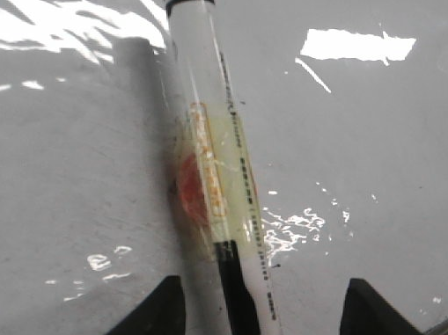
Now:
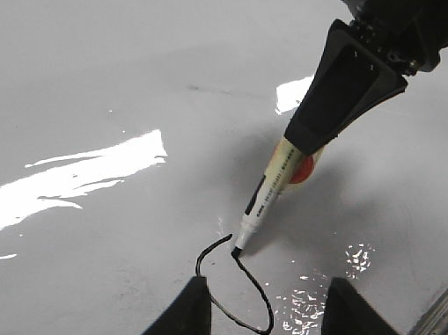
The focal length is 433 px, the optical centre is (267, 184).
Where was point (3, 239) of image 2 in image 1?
out of view
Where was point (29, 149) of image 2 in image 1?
out of view
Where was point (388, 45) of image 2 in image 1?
moved
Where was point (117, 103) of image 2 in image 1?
out of view
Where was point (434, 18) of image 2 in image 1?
moved
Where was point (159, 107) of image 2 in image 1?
out of view
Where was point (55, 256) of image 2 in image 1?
out of view
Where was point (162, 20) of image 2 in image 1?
out of view
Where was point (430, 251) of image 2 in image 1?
out of view
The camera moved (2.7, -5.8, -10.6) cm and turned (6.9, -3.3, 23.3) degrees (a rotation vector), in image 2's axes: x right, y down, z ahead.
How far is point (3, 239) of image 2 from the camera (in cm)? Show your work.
Same point in image 1: out of view, so can't triangulate
Depth ≈ 23.0 cm
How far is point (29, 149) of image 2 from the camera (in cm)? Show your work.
Same point in image 1: out of view, so can't triangulate
Depth ≈ 26.1 cm
